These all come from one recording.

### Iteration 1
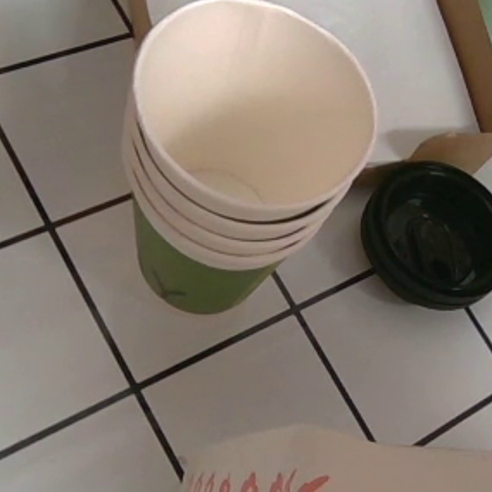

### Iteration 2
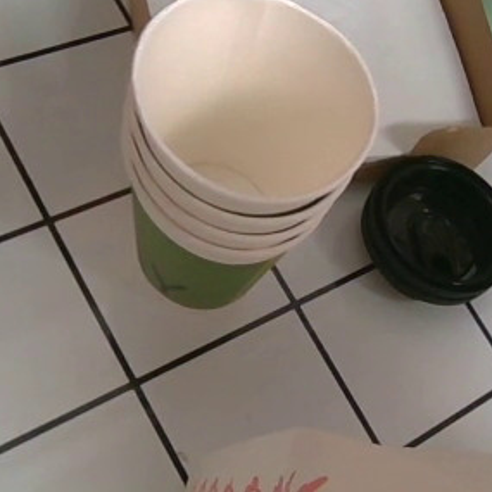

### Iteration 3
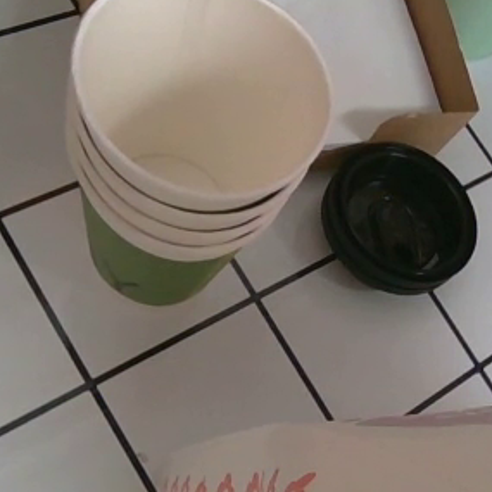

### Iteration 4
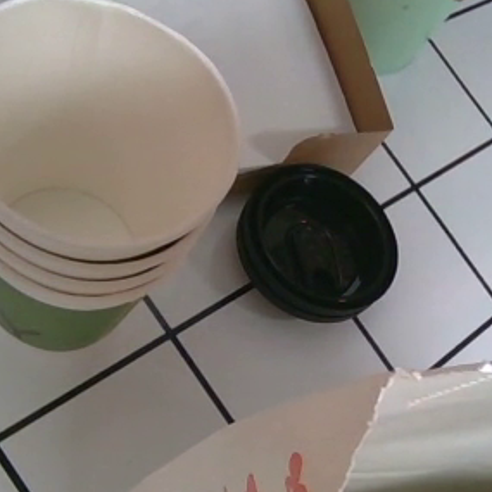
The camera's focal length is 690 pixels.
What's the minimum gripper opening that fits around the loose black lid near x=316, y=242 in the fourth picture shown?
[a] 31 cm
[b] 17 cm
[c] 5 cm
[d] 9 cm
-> d
